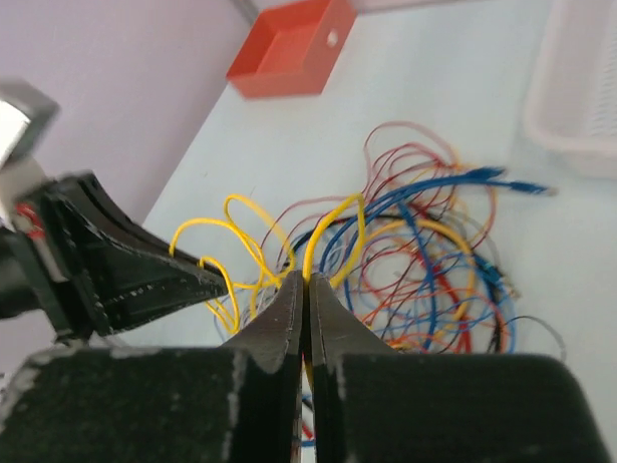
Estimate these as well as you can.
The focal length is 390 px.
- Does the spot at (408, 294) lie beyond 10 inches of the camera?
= yep
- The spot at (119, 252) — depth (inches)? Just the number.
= 9.7
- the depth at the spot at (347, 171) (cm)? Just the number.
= 55.9
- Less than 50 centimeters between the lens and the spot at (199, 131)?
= nope
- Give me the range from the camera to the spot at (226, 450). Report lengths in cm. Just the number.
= 3.0
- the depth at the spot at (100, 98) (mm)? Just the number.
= 708
